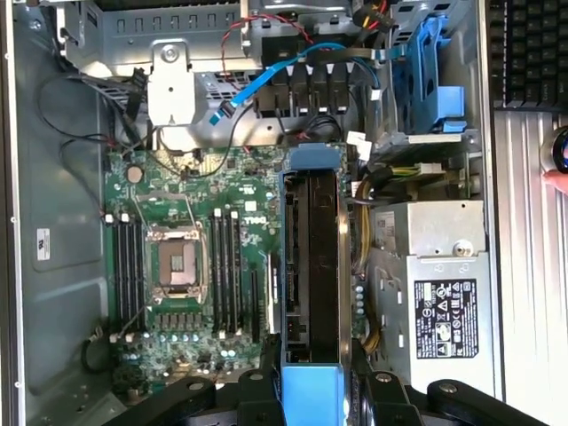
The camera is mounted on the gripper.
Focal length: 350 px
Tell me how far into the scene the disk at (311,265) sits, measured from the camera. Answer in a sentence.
The camera is 4.9 inches from the disk at (311,265).
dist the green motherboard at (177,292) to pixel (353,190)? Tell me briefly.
Straight line: 9.8 inches.
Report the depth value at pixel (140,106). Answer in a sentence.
I'd say 17.4 inches.
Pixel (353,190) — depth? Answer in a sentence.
Pixel (353,190) sits about 15.1 inches away.
